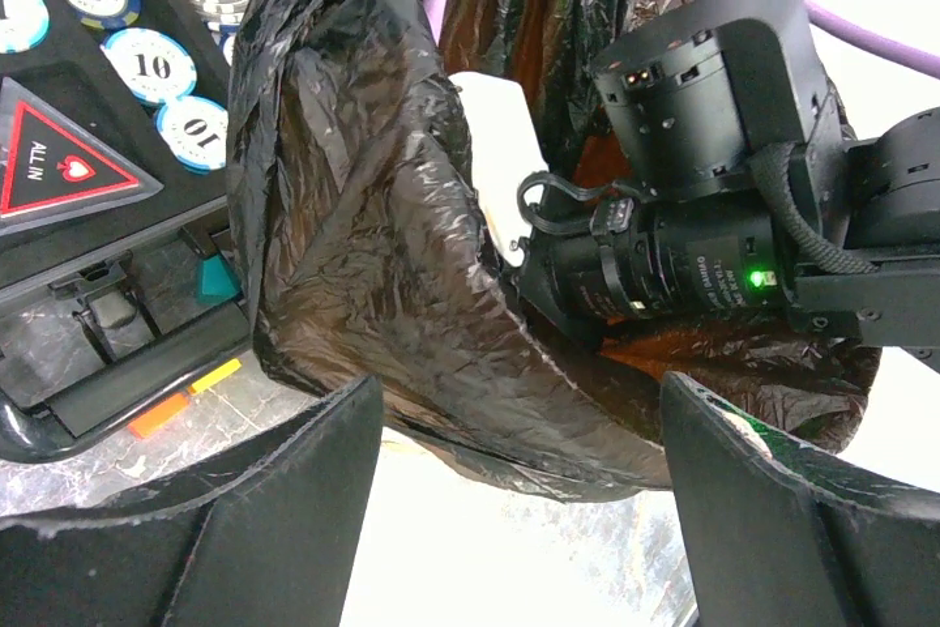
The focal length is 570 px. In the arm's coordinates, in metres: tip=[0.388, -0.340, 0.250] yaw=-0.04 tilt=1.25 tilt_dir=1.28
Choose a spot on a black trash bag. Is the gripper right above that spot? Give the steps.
Black trash bag: pixel (338, 72)
Where the gripper would land: (431, 404)
Error right in the image ~ -0.050 m
Error up in the image ~ 0.087 m
Image right, in the arm's axes = (cos(yaw), sin(yaw)) = (cos(-0.04), sin(-0.04)) = (0.999, -0.040)
Image up, in the arm's axes = (-sin(yaw), cos(yaw)) = (0.040, 0.999)
Move = error right * image right + error up * image up = -0.050 * (0.999, -0.040) + 0.087 * (0.040, 0.999) = (-0.046, 0.089) m
Goal = tip + move = (0.388, -0.340) + (-0.046, 0.089) = (0.342, -0.251) m
Distance to move = sqrt((-0.046)**2 + 0.089**2) = 0.100 m
Lined up (within 0.02 m)? 0.100 >= 0.02, so no
